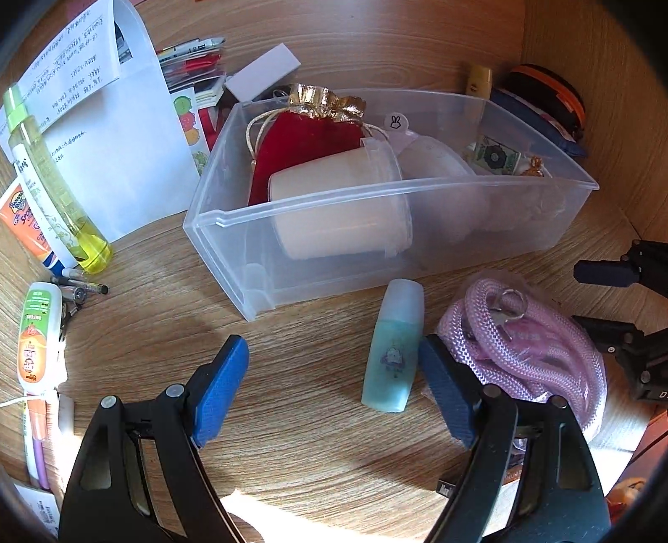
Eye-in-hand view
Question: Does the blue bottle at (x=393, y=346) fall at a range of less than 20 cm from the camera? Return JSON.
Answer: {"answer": true}

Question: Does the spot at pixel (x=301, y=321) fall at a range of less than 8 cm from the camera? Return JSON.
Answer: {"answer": false}

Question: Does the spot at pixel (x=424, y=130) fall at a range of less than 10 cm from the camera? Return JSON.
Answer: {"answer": false}

